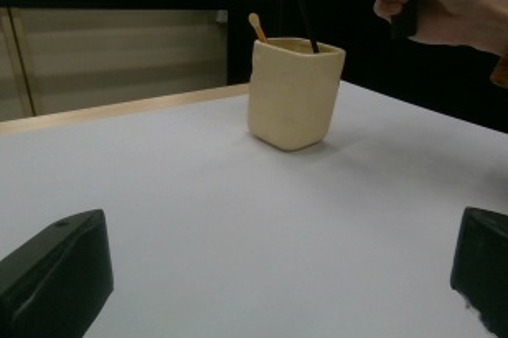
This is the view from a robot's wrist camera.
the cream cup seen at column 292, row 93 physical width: 10 centimeters
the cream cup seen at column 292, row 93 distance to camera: 37 centimeters
